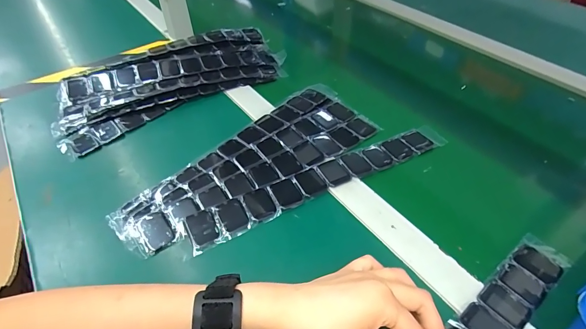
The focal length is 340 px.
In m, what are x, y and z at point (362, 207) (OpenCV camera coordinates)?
(0.078, 0.048, 0.375)

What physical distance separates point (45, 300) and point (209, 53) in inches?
17.08

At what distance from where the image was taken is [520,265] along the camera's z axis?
1.092 ft

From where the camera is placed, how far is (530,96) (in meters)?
1.487

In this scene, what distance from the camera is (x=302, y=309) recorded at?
24.9 cm

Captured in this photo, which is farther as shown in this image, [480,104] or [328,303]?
[480,104]

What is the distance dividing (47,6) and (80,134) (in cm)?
173.0

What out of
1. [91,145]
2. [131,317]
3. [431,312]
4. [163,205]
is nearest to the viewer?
[131,317]

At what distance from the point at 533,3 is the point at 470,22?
0.558 feet

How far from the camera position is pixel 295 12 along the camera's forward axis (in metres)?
1.339

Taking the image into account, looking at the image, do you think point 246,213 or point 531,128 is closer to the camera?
point 246,213

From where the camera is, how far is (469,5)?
37.85 inches

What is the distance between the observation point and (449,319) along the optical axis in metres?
0.285

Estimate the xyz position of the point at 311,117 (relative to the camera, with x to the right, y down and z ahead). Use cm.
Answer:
(2.7, -6.7, 48.5)

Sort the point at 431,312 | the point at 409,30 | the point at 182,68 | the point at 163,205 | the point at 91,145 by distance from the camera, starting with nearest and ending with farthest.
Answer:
the point at 431,312, the point at 163,205, the point at 91,145, the point at 182,68, the point at 409,30

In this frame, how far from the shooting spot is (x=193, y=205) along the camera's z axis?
374 millimetres

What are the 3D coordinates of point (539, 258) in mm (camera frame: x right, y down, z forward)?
(243, 93, 333)

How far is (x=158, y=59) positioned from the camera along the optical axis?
1.805ft

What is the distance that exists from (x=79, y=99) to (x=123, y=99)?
63mm

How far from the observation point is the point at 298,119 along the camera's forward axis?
0.479 meters

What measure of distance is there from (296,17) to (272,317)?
1327 mm

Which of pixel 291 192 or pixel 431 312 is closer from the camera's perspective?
pixel 431 312

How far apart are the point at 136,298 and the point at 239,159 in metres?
0.203
